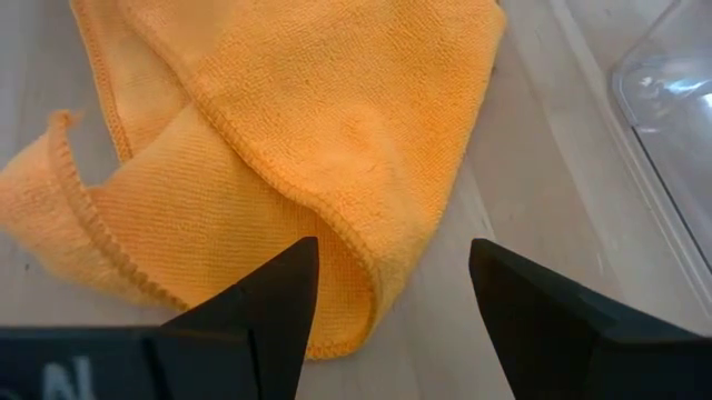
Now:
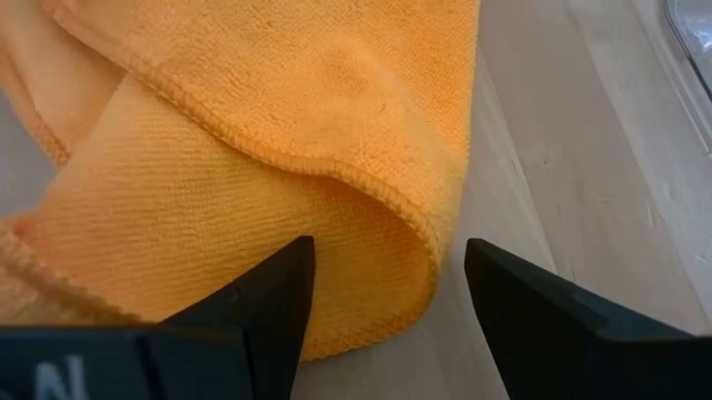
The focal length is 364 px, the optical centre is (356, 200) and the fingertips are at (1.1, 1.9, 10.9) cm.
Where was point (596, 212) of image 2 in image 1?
[554, 262]
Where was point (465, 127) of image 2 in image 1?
[441, 200]
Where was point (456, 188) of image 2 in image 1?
[414, 246]
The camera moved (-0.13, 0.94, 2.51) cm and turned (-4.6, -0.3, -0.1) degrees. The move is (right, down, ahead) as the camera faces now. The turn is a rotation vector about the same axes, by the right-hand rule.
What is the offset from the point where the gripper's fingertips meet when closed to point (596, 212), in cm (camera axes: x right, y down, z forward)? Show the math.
Same point in image 1: (554, 262)
Lens distortion: small
Without the rotation = (554, 262) rotated by (4.6, 0.3, 0.1) degrees = (554, 233)
Shift in x = 554 - 596 = -42 px
Pixels from centre = 554 - 356 = 198 px
Depth = (focal length * move right - pixels from centre * move ahead) / shift = (364 * (-0.13) - 198 * 2.51) / (-42) = (-47.32 - 496.98) / (-42) = -544.3 / (-42) = 13.0 cm
Right of the camera = (x - centre x) * depth / focal length = (596 - 356) * 13.0 / 364 = 8.6 cm
Down from the camera = (y - centre y) * depth / focal length = (212 - 200) * 13.0 / 364 = 0.4 cm
From the fingertips = (right, down, depth) - fingertips = (8.6, 0.4, 13.0) - (1.1, 1.9, 10.9) = (7.5, -1.5, 2.1) cm
Between the fingers? no
